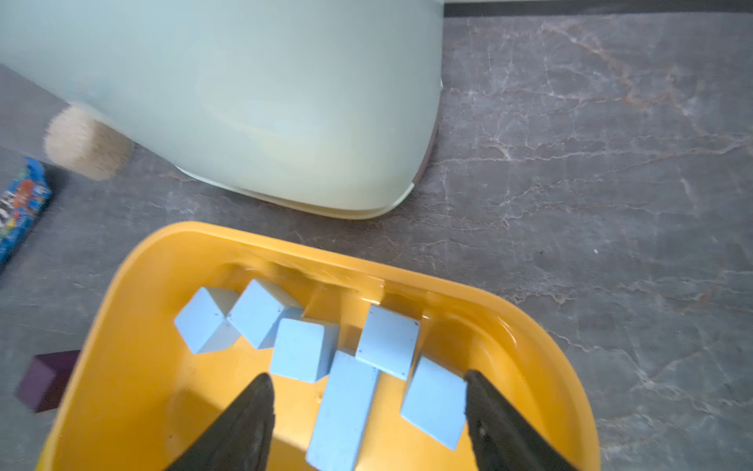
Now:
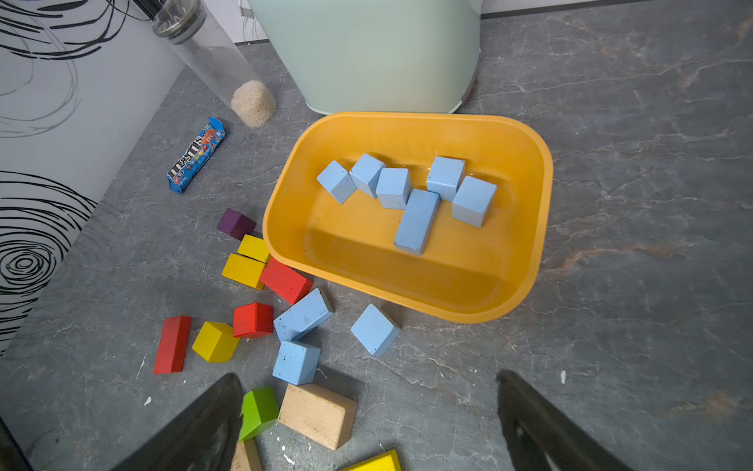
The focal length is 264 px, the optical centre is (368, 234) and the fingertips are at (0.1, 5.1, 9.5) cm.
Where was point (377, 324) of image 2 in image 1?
out of view
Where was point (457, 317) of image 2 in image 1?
out of view
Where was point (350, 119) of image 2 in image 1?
[213, 237]
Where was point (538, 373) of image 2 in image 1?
out of view
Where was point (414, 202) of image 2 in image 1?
[339, 382]
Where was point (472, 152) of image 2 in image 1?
[431, 295]
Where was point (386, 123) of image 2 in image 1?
[278, 252]
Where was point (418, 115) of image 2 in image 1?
[330, 257]
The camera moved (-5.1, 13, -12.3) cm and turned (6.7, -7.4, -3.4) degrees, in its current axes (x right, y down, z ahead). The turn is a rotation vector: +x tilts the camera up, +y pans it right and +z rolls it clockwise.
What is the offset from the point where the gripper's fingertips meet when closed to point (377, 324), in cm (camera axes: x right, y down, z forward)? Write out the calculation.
Same point in image 1: out of view, so can't triangulate
Estimated depth ≈ 23.1 cm
Right of the camera ≈ 0.8 cm
Down from the camera ≈ 7.4 cm
From the fingertips = (right, down, depth) - fingertips = (0.8, 7.4, 23.1) - (0.1, 5.1, 9.5) = (0.7, 2.3, 13.6) cm
Is that point where the fingertips would close? no
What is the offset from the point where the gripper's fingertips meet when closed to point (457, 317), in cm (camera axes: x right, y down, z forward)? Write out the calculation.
Same point in image 1: out of view, so can't triangulate
Estimated depth ≈ 17.9 cm
Right of the camera ≈ 6.1 cm
Down from the camera ≈ 5.3 cm
From the fingertips = (right, down, depth) - fingertips = (6.1, 5.3, 17.9) - (0.1, 5.1, 9.5) = (6.0, 0.2, 8.4) cm
Is that point where the fingertips would close? no
